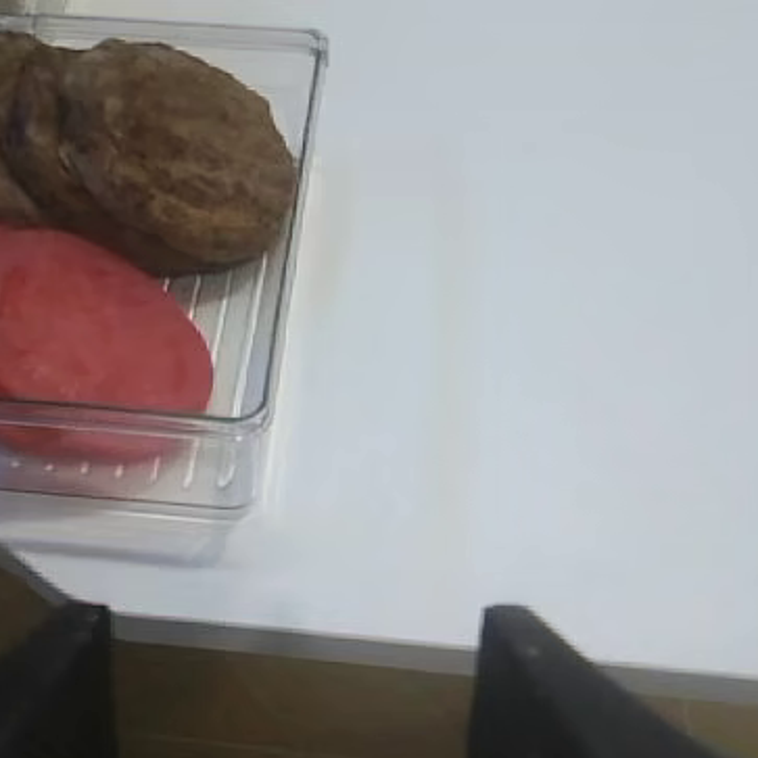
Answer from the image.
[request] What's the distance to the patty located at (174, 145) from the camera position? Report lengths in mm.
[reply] The camera is 358 millimetres from the patty located at (174, 145).
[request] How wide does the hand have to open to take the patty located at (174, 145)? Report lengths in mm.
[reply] I'd put it at 87 millimetres.
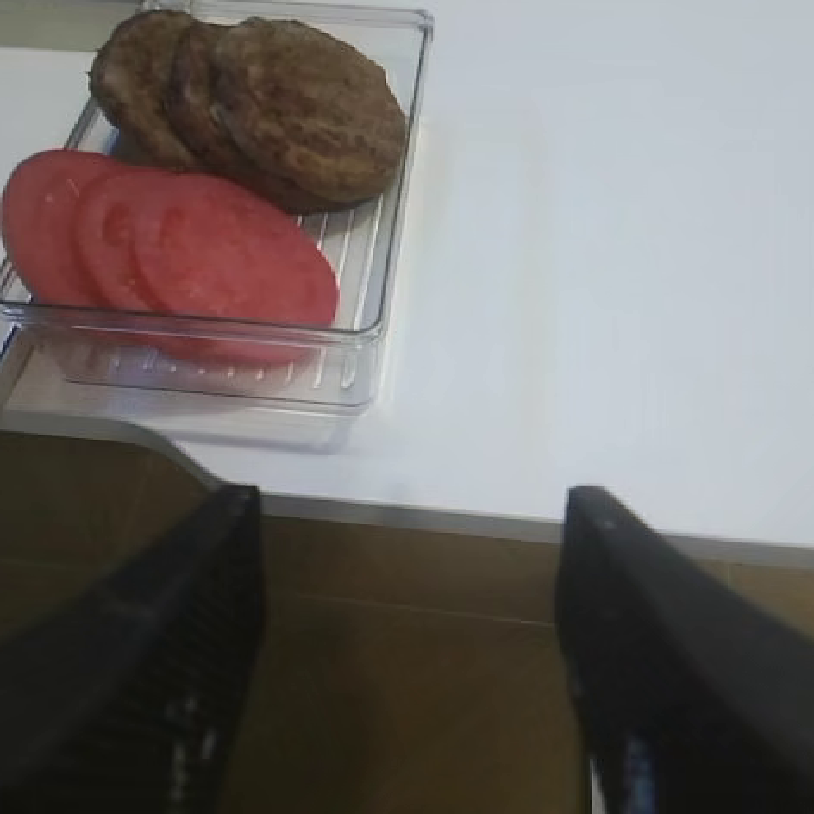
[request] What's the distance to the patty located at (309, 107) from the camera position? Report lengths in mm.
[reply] The camera is 358 millimetres from the patty located at (309, 107).
